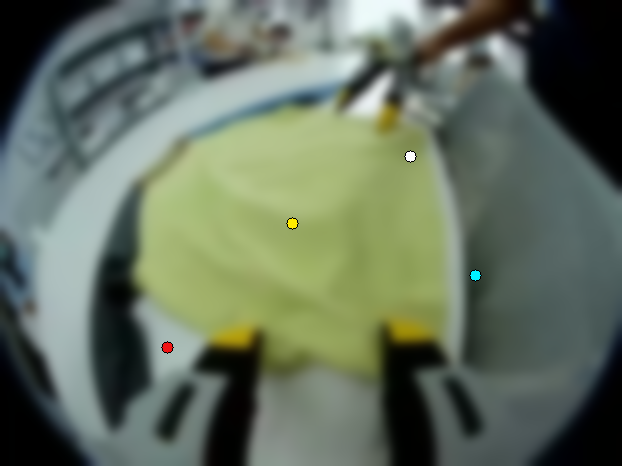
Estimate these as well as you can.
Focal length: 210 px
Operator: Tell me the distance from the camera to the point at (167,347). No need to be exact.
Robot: around 111 mm
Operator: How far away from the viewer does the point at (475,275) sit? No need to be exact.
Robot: around 141 mm
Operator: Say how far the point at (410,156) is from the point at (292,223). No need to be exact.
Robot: around 174 mm
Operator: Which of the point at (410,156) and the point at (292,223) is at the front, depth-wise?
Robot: the point at (292,223)
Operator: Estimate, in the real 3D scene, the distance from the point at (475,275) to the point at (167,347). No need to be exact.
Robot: around 264 mm
